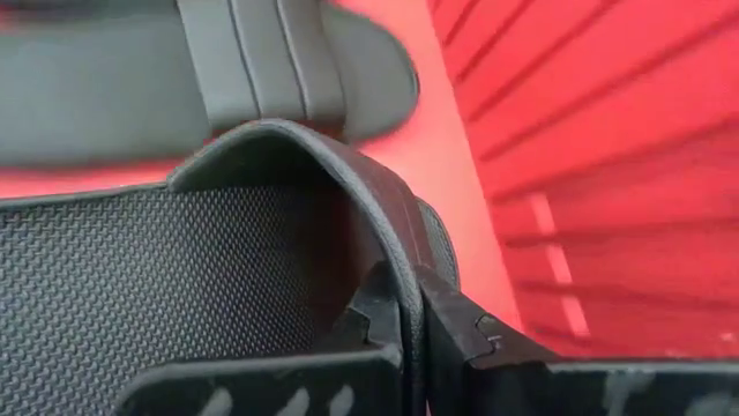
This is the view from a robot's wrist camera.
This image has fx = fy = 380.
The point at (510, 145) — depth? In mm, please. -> Maybe 244 millimetres.
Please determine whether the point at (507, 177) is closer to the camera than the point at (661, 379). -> No.
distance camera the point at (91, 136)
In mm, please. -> 220 millimetres or so.
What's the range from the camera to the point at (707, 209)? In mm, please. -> 140 millimetres, roughly.
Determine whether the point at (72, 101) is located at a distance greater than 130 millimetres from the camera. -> Yes.
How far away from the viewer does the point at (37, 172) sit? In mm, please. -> 215 millimetres, roughly.
